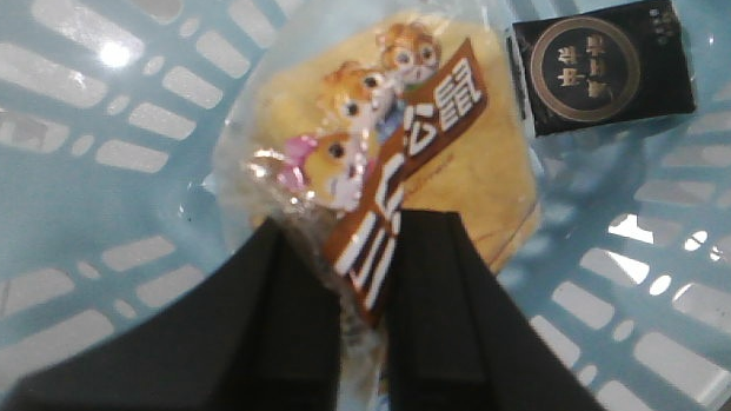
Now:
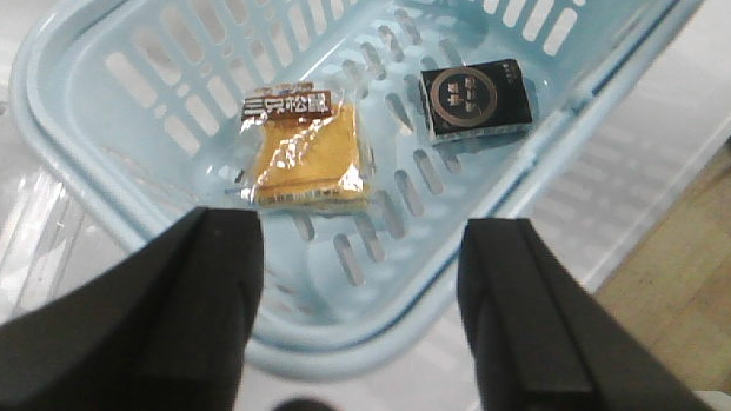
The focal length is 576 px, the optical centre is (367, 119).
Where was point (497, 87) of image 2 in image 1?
[640, 53]
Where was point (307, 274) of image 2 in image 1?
hidden
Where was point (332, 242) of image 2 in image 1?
hidden
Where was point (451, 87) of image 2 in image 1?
[564, 55]
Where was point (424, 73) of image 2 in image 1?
[517, 27]
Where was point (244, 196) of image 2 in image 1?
hidden
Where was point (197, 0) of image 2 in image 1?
out of view
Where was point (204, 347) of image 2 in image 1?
on the gripper
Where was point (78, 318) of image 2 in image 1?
on the gripper
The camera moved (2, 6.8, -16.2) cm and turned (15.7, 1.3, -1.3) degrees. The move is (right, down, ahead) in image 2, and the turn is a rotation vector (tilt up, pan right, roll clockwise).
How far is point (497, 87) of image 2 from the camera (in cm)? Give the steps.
In image 1: (640, 53)
Lens distortion: small
With the camera's turn undone = (640, 53) rotated by (-15.7, -1.3, 1.3) degrees = (626, 218)
Parallax in y = 218 − 87 = 131 px
Pixels from centre = 218 − 119 = 99 px
Depth = (focal length × move down − pixels from centre × move ahead) / parallax = (576 × 6.8 − 99 × (-16.2)) / 131 = (3916.8 − (-1603.8)) / 131 = 5520.6 / 131 = 42.1 cm
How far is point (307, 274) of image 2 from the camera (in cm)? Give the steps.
In image 1: hidden, so can't triangulate
Estimated depth ≈ 39.7 cm
